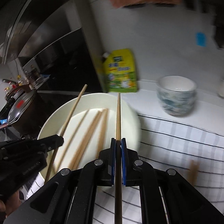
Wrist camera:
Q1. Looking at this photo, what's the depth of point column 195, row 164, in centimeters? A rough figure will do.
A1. Relative to the camera, point column 195, row 164 sits at a depth of 18 centimetres.

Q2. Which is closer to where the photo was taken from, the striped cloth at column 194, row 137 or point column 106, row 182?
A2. Out of the striped cloth at column 194, row 137 and point column 106, row 182, closest to the camera is point column 106, row 182.

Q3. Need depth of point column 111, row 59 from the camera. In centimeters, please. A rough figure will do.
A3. From the look of it, point column 111, row 59 is 38 centimetres from the camera.

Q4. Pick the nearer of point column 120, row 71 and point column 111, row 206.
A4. Looking at point column 120, row 71 and point column 111, row 206, the camera sits closer to point column 111, row 206.

